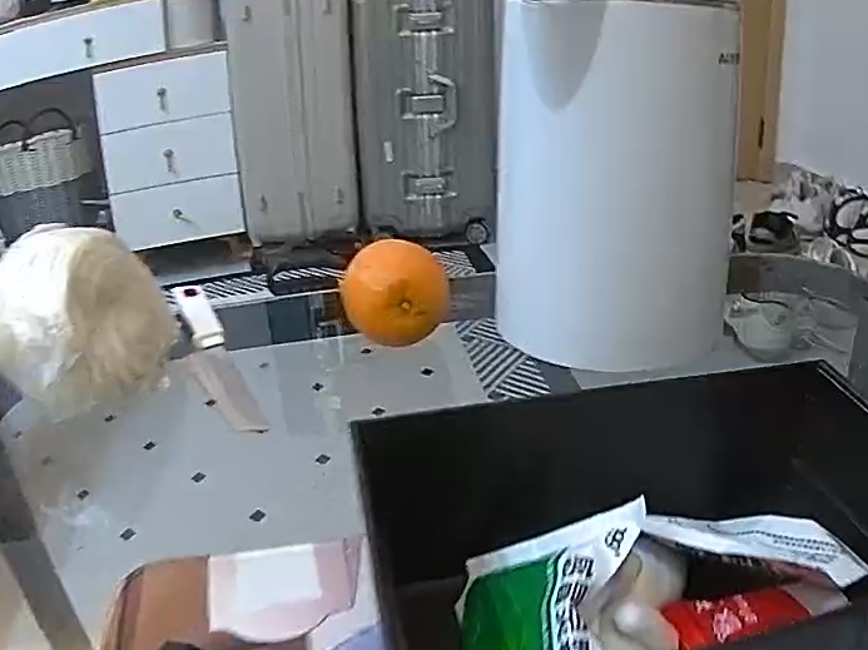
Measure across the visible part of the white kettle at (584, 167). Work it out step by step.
Real size ≈ 13.4 cm
Edge pixels: (498, 165), (736, 173)
Size in pixels = √((736 - 498)² + (173 - 165)²) = 238 px
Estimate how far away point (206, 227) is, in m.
1.772
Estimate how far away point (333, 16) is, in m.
1.581
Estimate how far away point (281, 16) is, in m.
1.540
